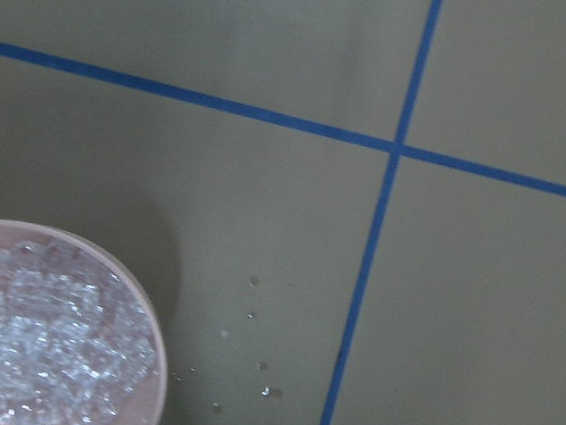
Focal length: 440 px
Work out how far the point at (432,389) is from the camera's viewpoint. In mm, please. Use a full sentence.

The point at (432,389) has a depth from the camera of 417 millimetres.

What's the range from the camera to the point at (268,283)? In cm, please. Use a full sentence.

Looking through the camera, the point at (268,283) is about 38.2 centimetres away.

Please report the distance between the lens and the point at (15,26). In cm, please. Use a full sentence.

The distance between the lens and the point at (15,26) is 33.1 centimetres.

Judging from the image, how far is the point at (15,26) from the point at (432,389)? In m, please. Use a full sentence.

The real-world distance between the point at (15,26) and the point at (432,389) is approximately 0.475 metres.

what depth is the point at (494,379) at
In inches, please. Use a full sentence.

Relative to the camera, the point at (494,379) sits at a depth of 16.8 inches.

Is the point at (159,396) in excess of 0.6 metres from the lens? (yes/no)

No.

